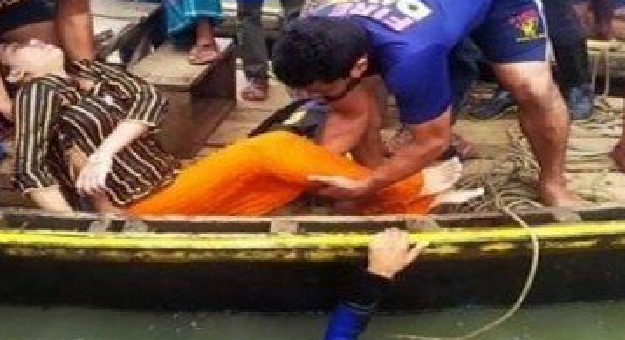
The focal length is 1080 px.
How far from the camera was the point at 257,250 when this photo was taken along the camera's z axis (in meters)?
3.69

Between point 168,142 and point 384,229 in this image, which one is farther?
point 168,142

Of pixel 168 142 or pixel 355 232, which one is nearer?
pixel 355 232

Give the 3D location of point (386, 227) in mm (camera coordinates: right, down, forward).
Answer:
(256, 200, 3752)

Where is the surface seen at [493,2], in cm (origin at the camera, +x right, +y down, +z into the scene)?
(65, -60, 393)

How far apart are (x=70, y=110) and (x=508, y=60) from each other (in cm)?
162

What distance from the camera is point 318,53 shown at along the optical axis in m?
3.28

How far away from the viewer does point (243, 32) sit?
518 cm

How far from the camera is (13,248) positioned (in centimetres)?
374

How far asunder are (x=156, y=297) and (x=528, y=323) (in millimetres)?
1419

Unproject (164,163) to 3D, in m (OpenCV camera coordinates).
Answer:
(-0.57, -0.03, 4.19)

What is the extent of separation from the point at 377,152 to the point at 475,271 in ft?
2.08

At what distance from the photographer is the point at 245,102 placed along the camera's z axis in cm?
525

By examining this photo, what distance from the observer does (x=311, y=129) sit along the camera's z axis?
4326 millimetres

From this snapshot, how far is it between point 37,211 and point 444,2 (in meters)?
1.62

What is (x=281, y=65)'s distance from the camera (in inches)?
132

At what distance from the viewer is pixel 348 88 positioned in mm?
3525

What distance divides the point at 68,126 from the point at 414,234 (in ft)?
4.39

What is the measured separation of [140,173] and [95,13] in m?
1.46

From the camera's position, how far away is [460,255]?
3.74 m
